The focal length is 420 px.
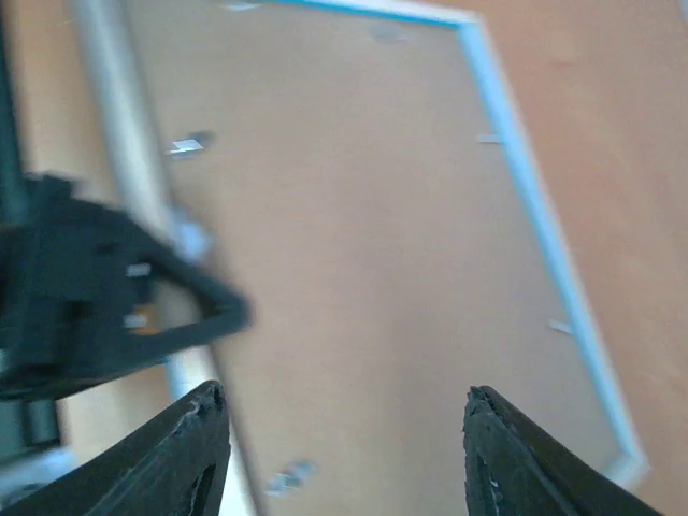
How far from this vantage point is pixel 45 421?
28.5cm

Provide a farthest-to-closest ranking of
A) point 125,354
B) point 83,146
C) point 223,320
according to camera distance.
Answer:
point 83,146, point 223,320, point 125,354

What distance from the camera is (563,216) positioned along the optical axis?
0.406 m

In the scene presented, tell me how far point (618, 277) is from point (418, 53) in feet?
0.948

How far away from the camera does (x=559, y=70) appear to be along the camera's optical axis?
440mm

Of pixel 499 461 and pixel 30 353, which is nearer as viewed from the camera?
pixel 499 461

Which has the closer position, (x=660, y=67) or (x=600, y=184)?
(x=600, y=184)

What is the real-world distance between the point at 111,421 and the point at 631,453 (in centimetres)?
43.3

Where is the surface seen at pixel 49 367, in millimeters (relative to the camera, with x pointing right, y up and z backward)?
(-101, -38, -143)

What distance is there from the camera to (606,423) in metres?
0.369

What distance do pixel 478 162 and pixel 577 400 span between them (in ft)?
0.747

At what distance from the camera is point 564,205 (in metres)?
0.409

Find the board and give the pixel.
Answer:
[355,215]

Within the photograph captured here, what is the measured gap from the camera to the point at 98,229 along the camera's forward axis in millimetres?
161

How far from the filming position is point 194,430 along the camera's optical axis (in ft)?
0.247

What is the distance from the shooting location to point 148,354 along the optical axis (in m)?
0.170

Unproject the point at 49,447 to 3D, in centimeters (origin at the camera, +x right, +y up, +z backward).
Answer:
(-19.9, -13.0, -28.2)

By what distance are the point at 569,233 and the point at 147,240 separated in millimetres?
375
